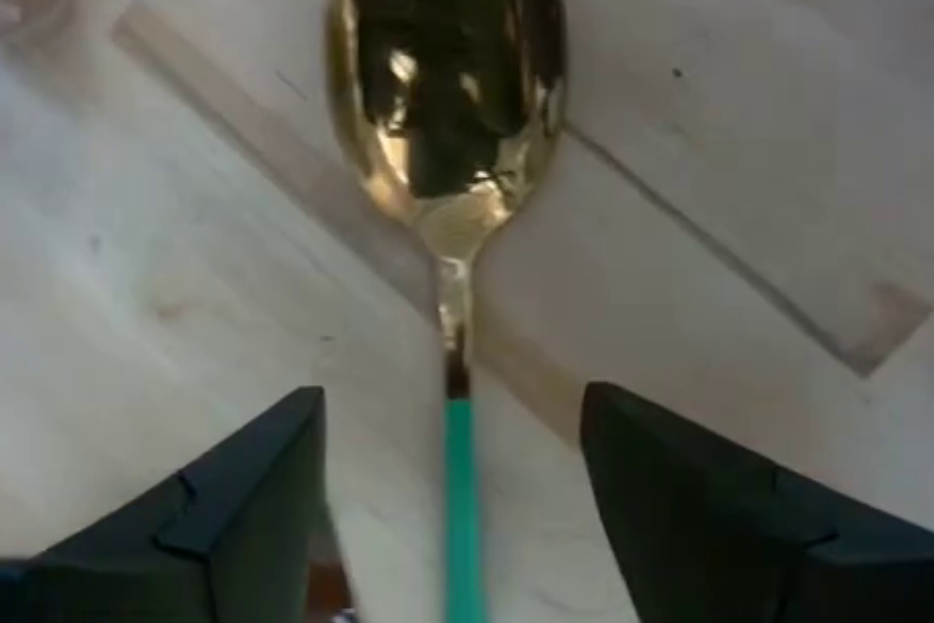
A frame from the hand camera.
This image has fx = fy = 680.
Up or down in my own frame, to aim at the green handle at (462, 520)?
down
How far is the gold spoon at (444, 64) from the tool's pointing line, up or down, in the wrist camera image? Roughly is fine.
up by 2 inches
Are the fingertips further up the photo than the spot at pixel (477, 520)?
yes
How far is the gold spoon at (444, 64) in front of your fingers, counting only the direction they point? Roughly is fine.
1 inch
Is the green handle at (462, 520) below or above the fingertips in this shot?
below
